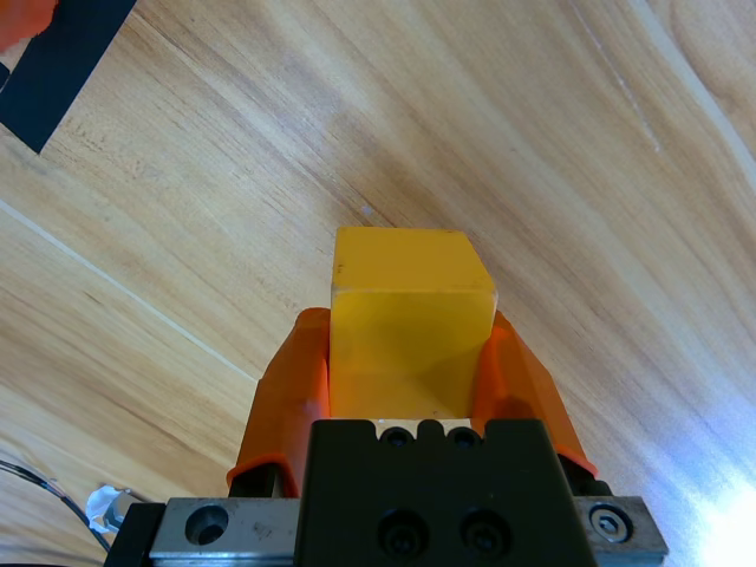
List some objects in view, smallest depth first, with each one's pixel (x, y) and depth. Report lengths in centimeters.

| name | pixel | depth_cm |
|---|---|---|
| orange object | [292, 393] | 10.4 |
| orange object | [513, 383] | 10.6 |
| black tape strip | [56, 64] | 16.1 |

